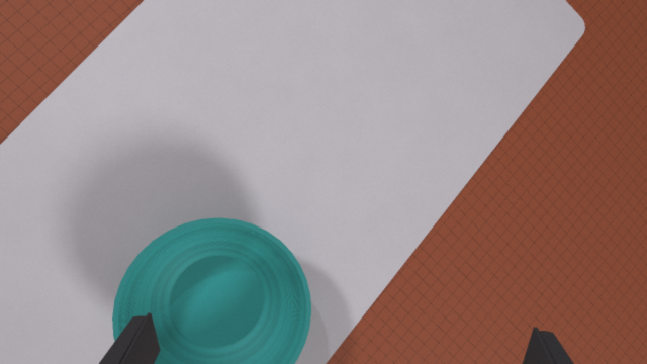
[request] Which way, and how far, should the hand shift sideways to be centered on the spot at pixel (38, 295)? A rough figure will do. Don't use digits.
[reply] Left by nineteen centimetres.
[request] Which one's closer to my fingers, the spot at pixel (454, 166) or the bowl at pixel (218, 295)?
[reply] The bowl.
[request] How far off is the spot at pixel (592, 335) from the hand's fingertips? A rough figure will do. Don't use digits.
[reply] Thirty-three centimetres.
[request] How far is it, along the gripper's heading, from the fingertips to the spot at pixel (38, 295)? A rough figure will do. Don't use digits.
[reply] Eleven centimetres.
